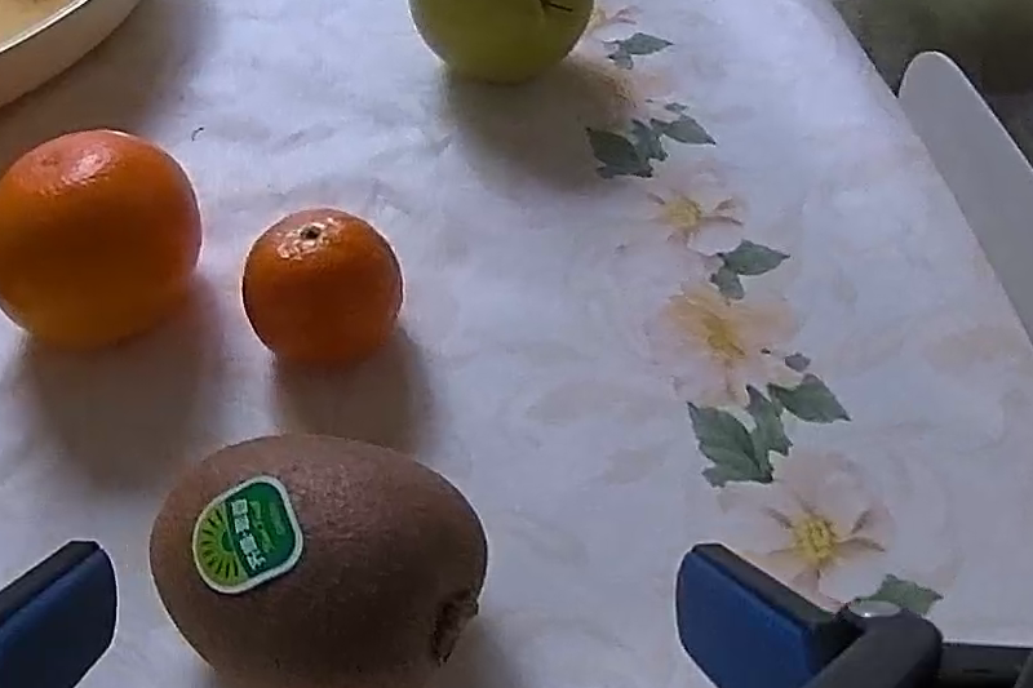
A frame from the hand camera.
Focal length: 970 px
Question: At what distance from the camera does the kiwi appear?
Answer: roughly 5.9 inches

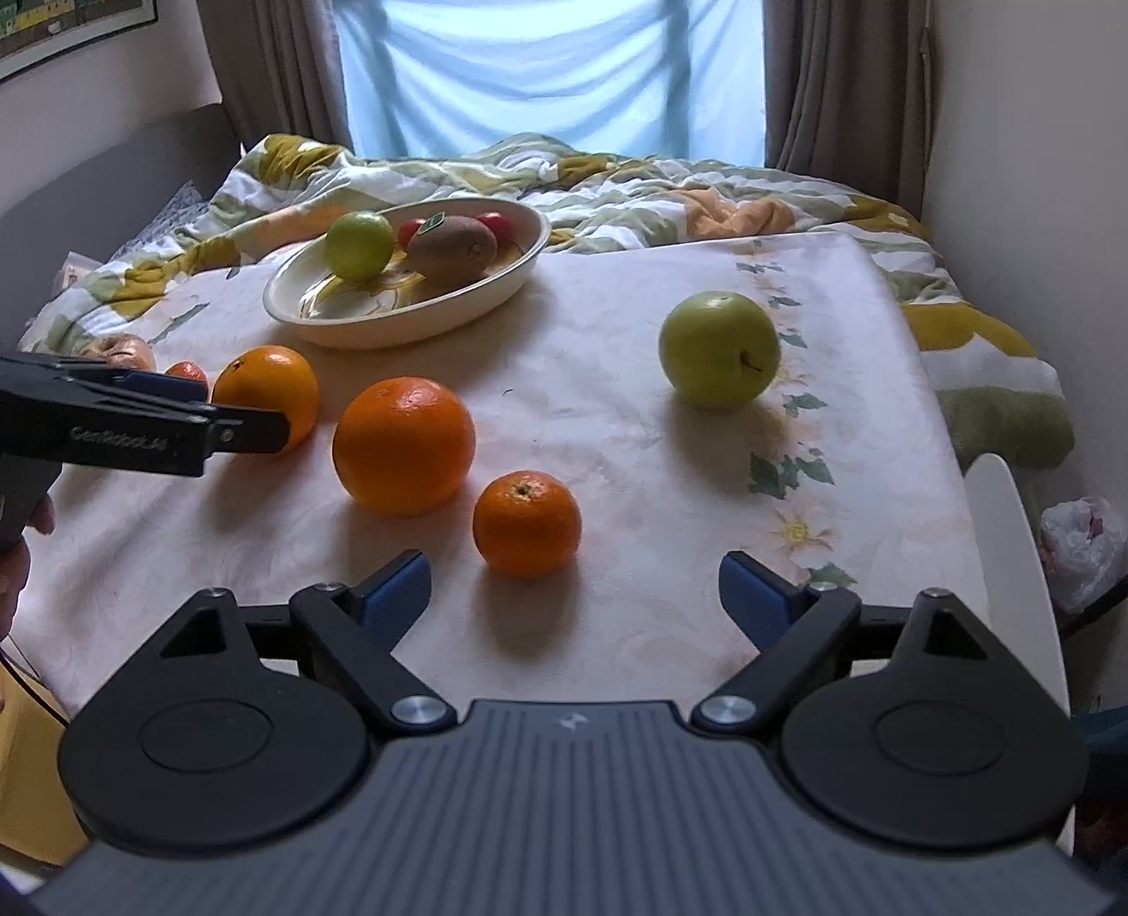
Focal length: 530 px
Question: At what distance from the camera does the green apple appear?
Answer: roughly 8.1 inches

